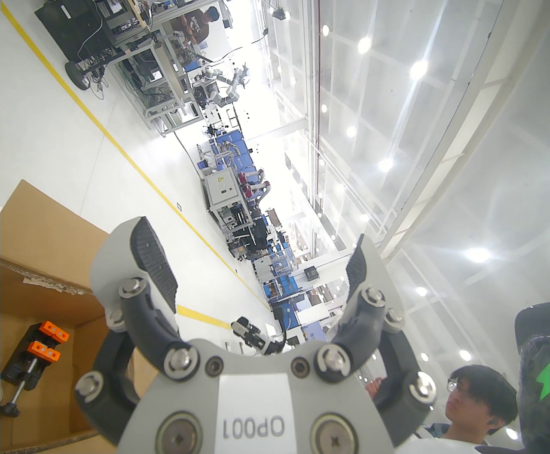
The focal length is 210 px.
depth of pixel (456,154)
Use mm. about 4890mm
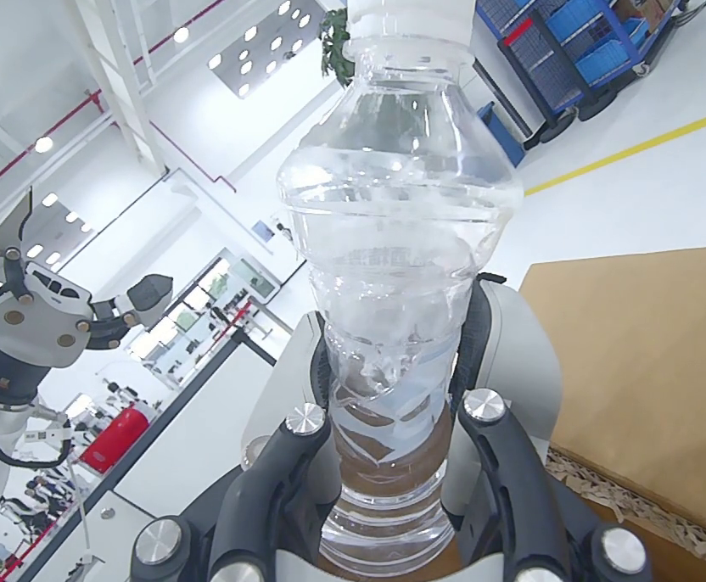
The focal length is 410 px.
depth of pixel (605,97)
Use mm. about 2930mm
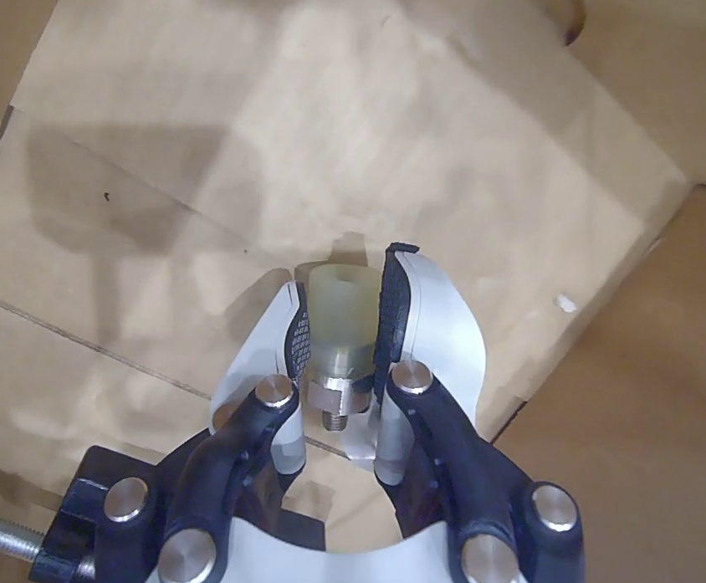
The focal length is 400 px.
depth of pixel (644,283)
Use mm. about 164mm
